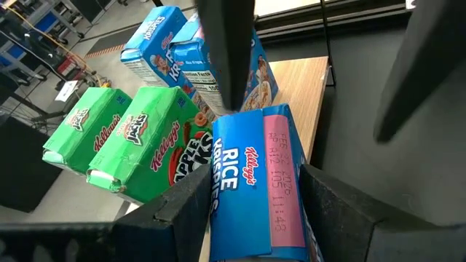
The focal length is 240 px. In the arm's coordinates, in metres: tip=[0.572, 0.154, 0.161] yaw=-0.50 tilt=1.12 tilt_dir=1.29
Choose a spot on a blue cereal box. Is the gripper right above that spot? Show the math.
Blue cereal box: pixel (190, 48)
Going straight down, the gripper lands at: (256, 174)
Gap right in the picture ≈ -0.041 m
Gap up in the picture ≈ 0.112 m
Picture right, in the arm's axes = (cos(yaw), sin(yaw)) = (cos(-0.50), sin(-0.50)) = (0.878, -0.479)
Picture up, in the arm's axes = (-sin(yaw), cos(yaw)) = (0.479, 0.878)
Move = gap right · picture right + gap up · picture up = -0.041 · (0.878, -0.479) + 0.112 · (0.479, 0.878) = (0.018, 0.118) m
Goal = tip + move = (0.572, 0.154) + (0.018, 0.118) = (0.590, 0.272) m
Distance to move = √(0.018² + 0.118²) = 0.119 m
Lined up (within 0.02 m)? 0.119 ≥ 0.02, so no
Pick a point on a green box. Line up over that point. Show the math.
Green box: pixel (73, 145)
Going straight down, the gripper lands at: (256, 174)
Gap right in the picture ≈ -0.136 m
Gap up in the picture ≈ 0.050 m
Picture right, in the arm's axes = (cos(yaw), sin(yaw)) = (cos(-0.50), sin(-0.50)) = (0.878, -0.479)
Picture up, in the arm's axes = (-sin(yaw), cos(yaw)) = (0.479, 0.878)
Move = gap right · picture right + gap up · picture up = -0.136 · (0.878, -0.479) + 0.050 · (0.479, 0.878) = (-0.095, 0.109) m
Goal = tip + move = (0.572, 0.154) + (-0.095, 0.109) = (0.477, 0.263) m
Distance to move = √((-0.095)² + 0.109²) = 0.145 m
Lined up already (within 0.02 m)? 0.145 ≥ 0.02, so no
